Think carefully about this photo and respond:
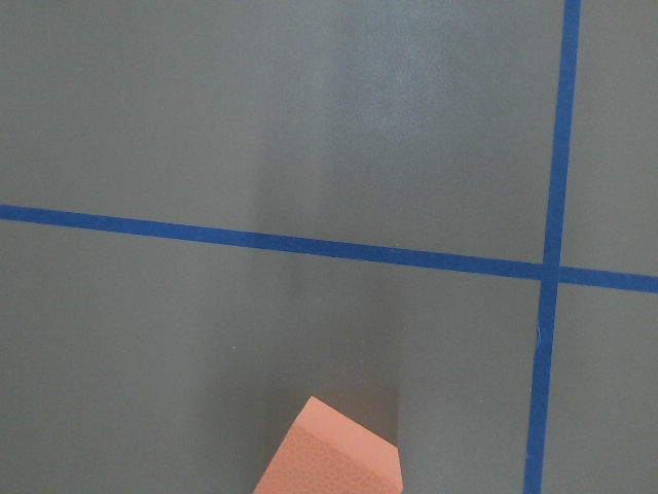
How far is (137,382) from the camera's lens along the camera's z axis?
0.315 metres

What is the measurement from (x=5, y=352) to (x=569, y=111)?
407mm

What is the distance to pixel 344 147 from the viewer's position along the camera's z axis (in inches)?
12.23

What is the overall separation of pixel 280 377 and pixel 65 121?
236 millimetres

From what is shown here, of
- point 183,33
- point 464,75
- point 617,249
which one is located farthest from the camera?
point 183,33

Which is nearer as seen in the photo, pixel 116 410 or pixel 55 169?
pixel 116 410

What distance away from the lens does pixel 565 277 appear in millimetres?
286

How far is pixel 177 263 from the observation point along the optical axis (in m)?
0.319

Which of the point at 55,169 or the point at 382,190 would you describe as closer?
the point at 382,190

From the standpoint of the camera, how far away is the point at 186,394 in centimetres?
31.0

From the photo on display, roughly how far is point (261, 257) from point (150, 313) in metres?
0.084

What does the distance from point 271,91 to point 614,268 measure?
24.3cm

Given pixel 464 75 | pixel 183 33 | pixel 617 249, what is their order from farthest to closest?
pixel 183 33
pixel 464 75
pixel 617 249

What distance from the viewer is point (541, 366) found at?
0.284 m

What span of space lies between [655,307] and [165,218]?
12.28 inches

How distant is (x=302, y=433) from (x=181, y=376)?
11.9 centimetres

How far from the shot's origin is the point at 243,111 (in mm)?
322

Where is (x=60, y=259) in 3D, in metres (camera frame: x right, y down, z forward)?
(-0.187, 0.010, 0.329)

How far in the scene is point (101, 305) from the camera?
1.058 feet

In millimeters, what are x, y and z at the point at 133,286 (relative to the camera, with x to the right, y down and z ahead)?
(-133, 28, 321)

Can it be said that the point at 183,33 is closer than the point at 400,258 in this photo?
No

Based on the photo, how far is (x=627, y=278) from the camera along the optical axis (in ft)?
0.925

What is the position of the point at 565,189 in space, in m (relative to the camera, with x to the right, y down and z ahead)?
(0.145, -0.034, 0.291)
